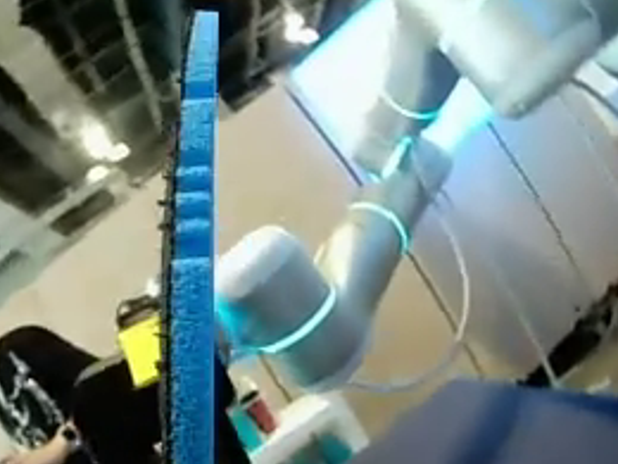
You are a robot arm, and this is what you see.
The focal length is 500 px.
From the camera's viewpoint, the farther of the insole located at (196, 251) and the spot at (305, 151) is the spot at (305, 151).
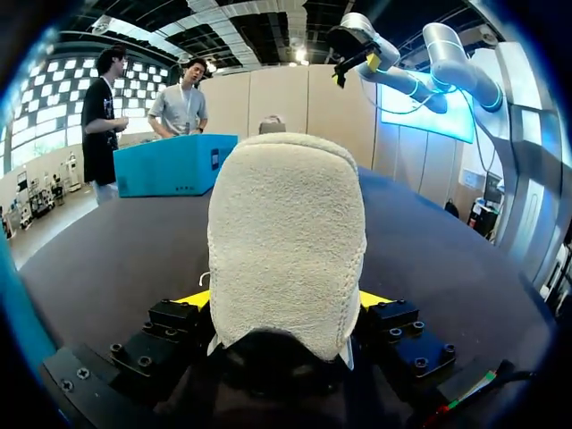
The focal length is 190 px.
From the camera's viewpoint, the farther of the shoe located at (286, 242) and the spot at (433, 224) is the spot at (433, 224).
